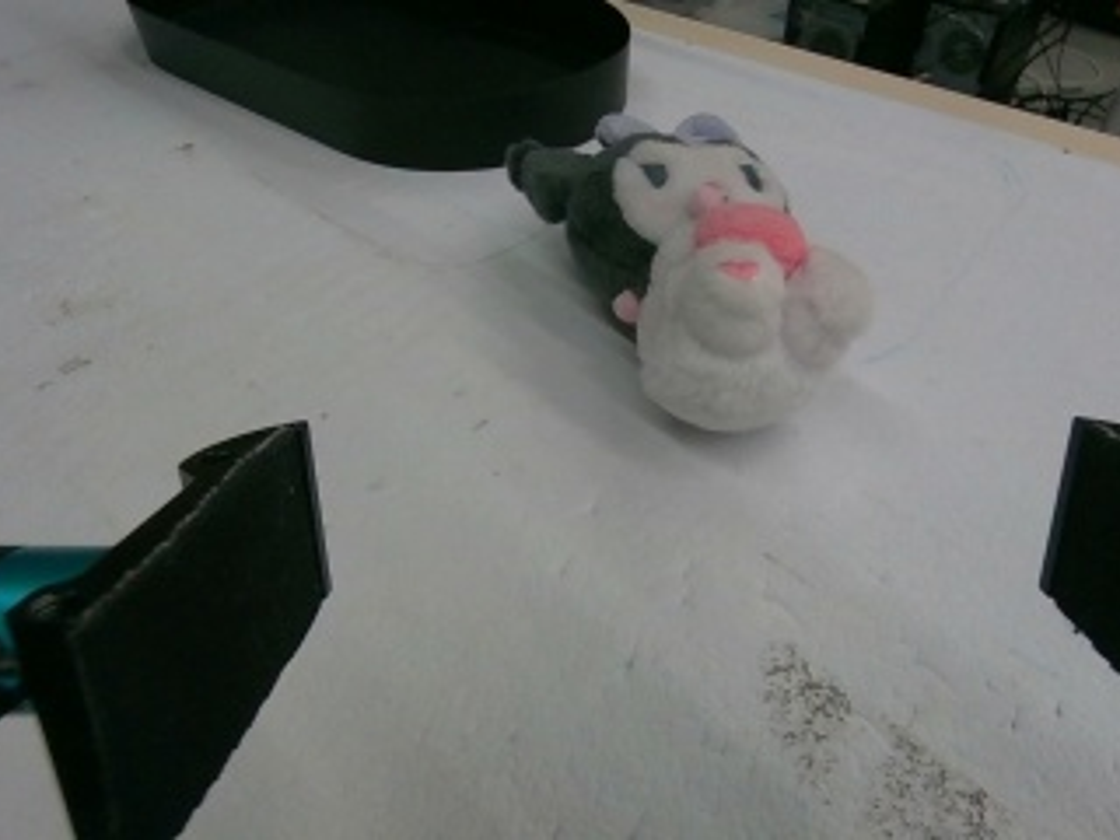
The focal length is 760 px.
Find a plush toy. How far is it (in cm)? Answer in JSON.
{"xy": [740, 302], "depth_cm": 16.5}
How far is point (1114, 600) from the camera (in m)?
0.084
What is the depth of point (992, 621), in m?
0.165
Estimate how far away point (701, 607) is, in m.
0.166
